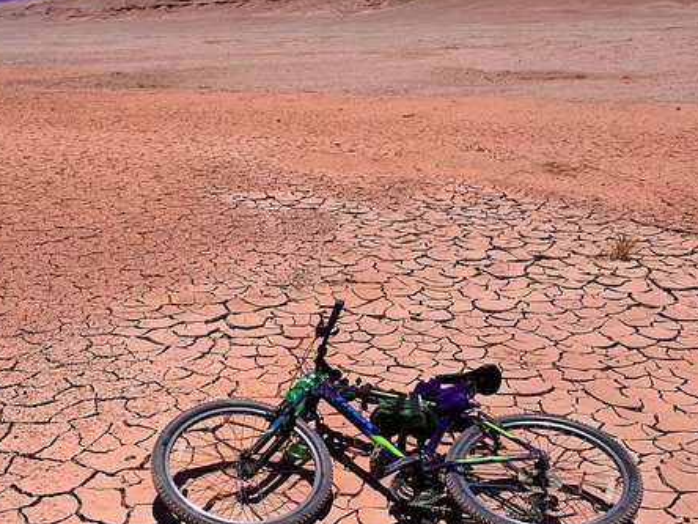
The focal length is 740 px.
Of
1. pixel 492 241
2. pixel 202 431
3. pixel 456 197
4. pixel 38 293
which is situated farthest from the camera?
pixel 456 197

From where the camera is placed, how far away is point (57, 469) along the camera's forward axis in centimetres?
348

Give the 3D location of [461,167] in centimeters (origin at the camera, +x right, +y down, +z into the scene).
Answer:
(138, -116, 924)

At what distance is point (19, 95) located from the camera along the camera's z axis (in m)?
15.1

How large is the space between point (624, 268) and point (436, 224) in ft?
5.90

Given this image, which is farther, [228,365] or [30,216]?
[30,216]

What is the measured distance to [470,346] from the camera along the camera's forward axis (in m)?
4.74

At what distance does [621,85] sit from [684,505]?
14.7m

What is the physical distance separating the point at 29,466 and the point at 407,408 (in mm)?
1847

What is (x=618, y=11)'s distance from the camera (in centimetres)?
4663

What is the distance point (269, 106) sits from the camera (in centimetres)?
1377

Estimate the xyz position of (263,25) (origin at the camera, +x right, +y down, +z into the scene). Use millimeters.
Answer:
(-5680, -15589, 49571)

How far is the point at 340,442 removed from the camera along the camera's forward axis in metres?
3.72

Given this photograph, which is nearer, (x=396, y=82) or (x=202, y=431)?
(x=202, y=431)

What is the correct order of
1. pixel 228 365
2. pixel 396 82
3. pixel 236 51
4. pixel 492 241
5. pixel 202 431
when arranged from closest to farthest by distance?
pixel 202 431 → pixel 228 365 → pixel 492 241 → pixel 396 82 → pixel 236 51

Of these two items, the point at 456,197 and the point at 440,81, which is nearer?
the point at 456,197

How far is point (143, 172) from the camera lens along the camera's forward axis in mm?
8833

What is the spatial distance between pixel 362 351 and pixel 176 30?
151 ft

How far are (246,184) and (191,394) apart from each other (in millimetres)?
4505

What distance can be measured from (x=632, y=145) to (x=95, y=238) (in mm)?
7366

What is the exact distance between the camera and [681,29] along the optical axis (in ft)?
107

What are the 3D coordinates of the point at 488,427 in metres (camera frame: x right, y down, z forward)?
(0.60, 0.71, 3.19)

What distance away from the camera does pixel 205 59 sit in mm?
25286
